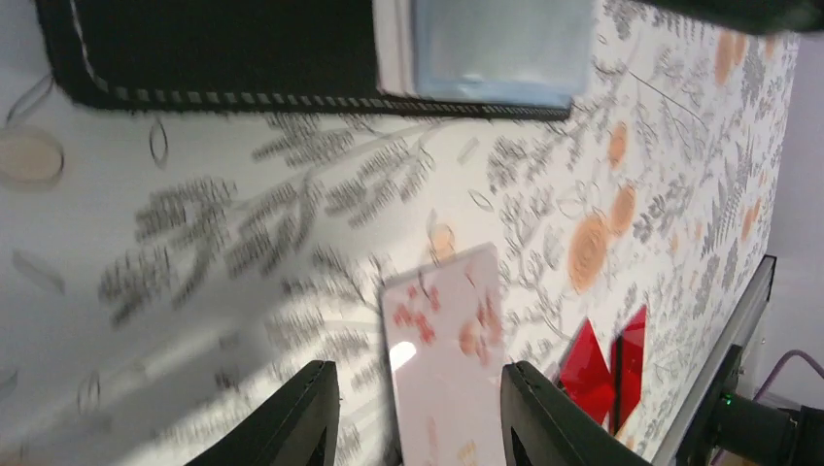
**Does reaching the black cover at (181, 55) mean moving the hand left or right?**
Going by the photo, left.

